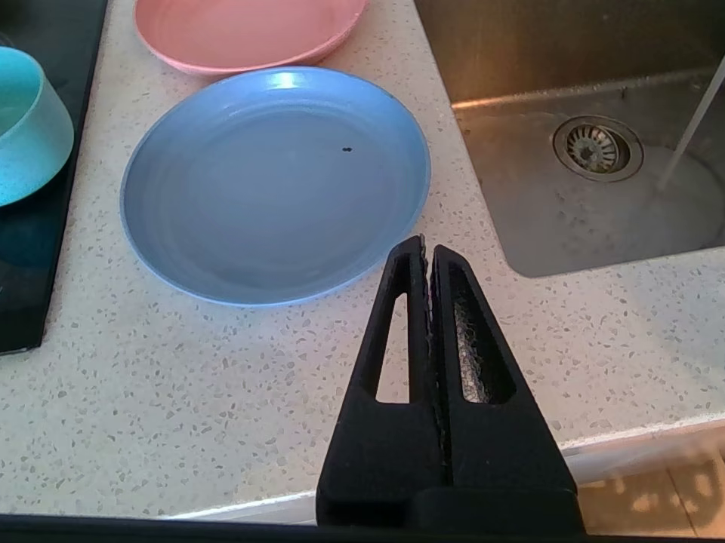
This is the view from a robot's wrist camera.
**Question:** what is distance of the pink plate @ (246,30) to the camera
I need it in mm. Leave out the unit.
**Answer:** 443

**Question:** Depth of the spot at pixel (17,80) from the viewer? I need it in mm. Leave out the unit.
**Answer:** 352

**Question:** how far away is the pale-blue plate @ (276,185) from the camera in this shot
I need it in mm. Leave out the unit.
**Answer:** 347

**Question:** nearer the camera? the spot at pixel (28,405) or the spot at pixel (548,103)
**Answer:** spot at pixel (28,405)

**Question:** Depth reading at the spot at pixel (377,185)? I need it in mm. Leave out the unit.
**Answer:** 340

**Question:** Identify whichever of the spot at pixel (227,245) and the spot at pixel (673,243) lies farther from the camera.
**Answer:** spot at pixel (673,243)

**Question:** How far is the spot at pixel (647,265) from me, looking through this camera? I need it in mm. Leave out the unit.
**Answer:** 305

